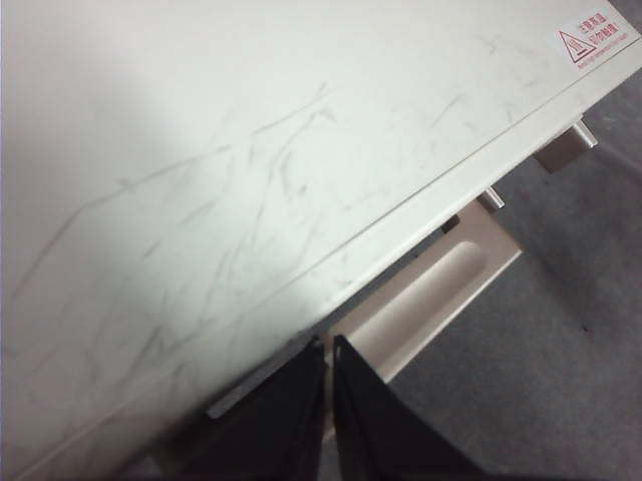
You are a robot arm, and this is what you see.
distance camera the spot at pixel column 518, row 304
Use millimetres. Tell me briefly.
About 399 mm from the camera.
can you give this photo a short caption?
looking down over a scuffed white appliance
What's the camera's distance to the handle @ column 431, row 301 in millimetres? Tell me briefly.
About 147 mm from the camera.
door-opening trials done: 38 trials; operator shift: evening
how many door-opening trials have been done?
38 trials
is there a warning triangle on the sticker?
yes, there's a red warning triangle on it.
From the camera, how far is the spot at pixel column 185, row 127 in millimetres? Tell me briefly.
About 112 mm from the camera.
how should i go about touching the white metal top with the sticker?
let it cool first, or wear oven mitts
